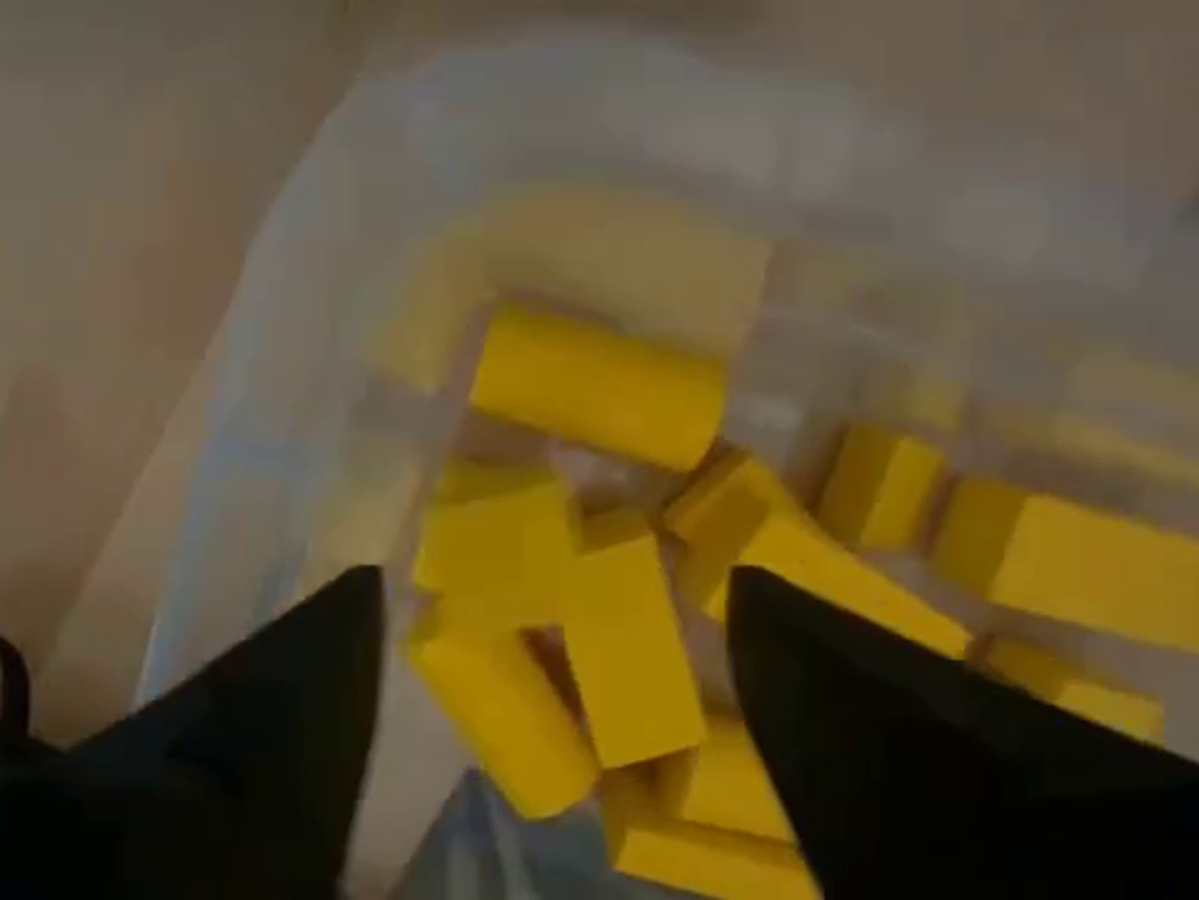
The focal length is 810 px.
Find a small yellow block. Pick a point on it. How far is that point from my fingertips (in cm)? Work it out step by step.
Where the fingertips would meet: pixel (565, 598), depth ≈ 11.0 cm
Small yellow block: pixel (620, 623), depth ≈ 20.7 cm
Ahead = object depth − fingertip depth = 20.7 − 11.0 = 9.7 cm
Right of the fingertips ≈ 2.3 cm
Down from the fingertips ≈ 2.4 cm
Distance = √(ahead² + right² + down²) = √(9.7² + 2.3² + 2.4²) = 10.3 cm
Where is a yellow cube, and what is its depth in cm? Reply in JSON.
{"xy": [1015, 661], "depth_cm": 22.3}
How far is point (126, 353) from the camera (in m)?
0.225
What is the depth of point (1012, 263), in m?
0.221
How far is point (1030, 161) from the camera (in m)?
0.217
